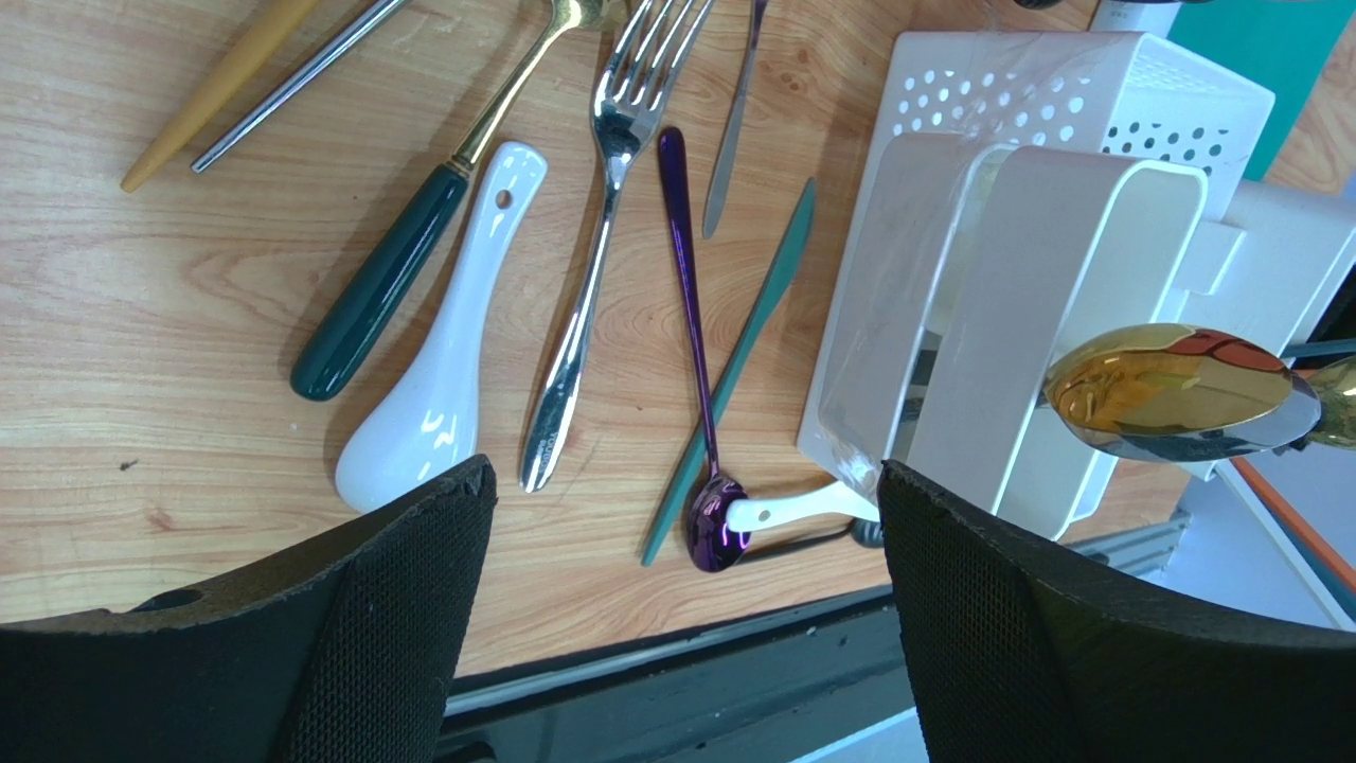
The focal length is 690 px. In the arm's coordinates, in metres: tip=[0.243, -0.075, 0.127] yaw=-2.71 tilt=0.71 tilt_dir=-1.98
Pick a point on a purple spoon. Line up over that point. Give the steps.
Purple spoon: pixel (691, 317)
Where the gripper would land: (500, 318)
Error right in the image ≈ 0.079 m
Error up in the image ≈ -0.012 m
Image right, in the arm's axes = (cos(yaw), sin(yaw)) = (cos(-2.71), sin(-2.71)) = (-0.908, -0.418)
Image up, in the arm's axes = (-sin(yaw), cos(yaw)) = (0.418, -0.908)
Move = error right × image right + error up × image up = 0.079 × (-0.908, -0.418) + (-0.012) × (0.418, -0.908) = (-0.077, -0.022) m
New position = tip + move = (0.243, -0.075) + (-0.077, -0.022) = (0.166, -0.097) m
Length of the move = √((-0.077)² + (-0.022)²) = 0.080 m
Lined up before moving (within 0.02 m)? 0.080 ≥ 0.02, so no
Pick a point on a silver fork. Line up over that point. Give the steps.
Silver fork: pixel (592, 286)
Where the gripper would land: (500, 318)
Error right in the image ≈ 0.034 m
Error up in the image ≈ 0.007 m
Image right, in the arm's axes = (cos(yaw), sin(yaw)) = (cos(-2.71), sin(-2.71)) = (-0.908, -0.418)
Image up, in the arm's axes = (-sin(yaw), cos(yaw)) = (0.418, -0.908)
Move = error right × image right + error up × image up = 0.034 × (-0.908, -0.418) + 0.007 × (0.418, -0.908) = (-0.028, -0.021) m
New position = tip + move = (0.243, -0.075) + (-0.028, -0.021) = (0.215, -0.096) m
Length of the move = √((-0.028)² + (-0.021)²) = 0.035 m
Lined up before moving (within 0.02 m)? 0.035 ≥ 0.02, so no
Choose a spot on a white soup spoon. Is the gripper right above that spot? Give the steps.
White soup spoon: pixel (439, 383)
Where the gripper would land: (500, 318)
Error right in the image ≈ -0.027 m
Error up in the image ≈ -0.014 m
Image right, in the arm's axes = (cos(yaw), sin(yaw)) = (cos(-2.71), sin(-2.71)) = (-0.908, -0.418)
Image up, in the arm's axes = (-sin(yaw), cos(yaw)) = (0.418, -0.908)
Move = error right × image right + error up × image up = -0.027 × (-0.908, -0.418) + (-0.014) × (0.418, -0.908) = (0.019, 0.024) m
New position = tip + move = (0.243, -0.075) + (0.019, 0.024) = (0.262, -0.051) m
Length of the move = √(0.019² + 0.024²) = 0.031 m
Lined up (within 0.02 m)? 0.031 ≥ 0.02, so no
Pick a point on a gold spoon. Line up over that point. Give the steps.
Gold spoon: pixel (1178, 390)
Where the gripper would land: (500, 318)
Error right in the image ≈ 0.115 m
Error up in the image ≈ 0.011 m (measured parallel to the ground, though from here the point appears below the landing spot)
Image right, in the arm's axes = (cos(yaw), sin(yaw)) = (cos(-2.71), sin(-2.71)) = (-0.908, -0.418)
Image up, in the arm's axes = (-sin(yaw), cos(yaw)) = (0.418, -0.908)
Move = error right × image right + error up × image up = 0.115 × (-0.908, -0.418) + 0.011 × (0.418, -0.908) = (-0.100, -0.058) m
New position = tip + move = (0.243, -0.075) + (-0.100, -0.058) = (0.143, -0.133) m
Length of the move = √((-0.100)² + (-0.058)²) = 0.116 m
Lined up before moving (within 0.02 m)? 0.116 ≥ 0.02, so no
